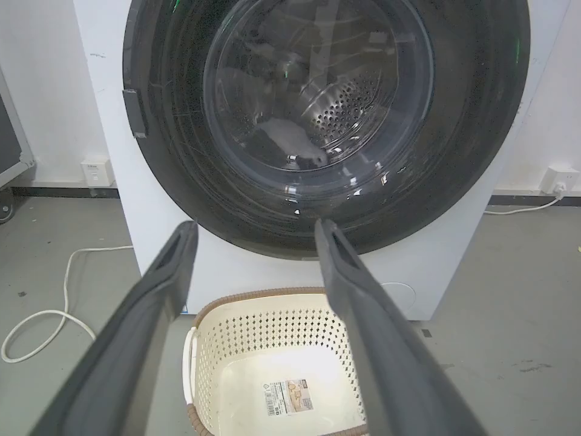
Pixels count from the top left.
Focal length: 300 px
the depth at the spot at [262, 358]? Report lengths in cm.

59.5 centimeters.

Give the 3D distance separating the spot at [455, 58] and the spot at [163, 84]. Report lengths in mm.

364 millimeters.

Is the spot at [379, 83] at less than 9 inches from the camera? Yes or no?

No.

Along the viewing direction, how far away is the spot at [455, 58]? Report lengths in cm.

36.5 centimeters.

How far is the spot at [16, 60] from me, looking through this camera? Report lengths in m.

0.795 meters.

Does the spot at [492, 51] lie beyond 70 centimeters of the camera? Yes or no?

No.

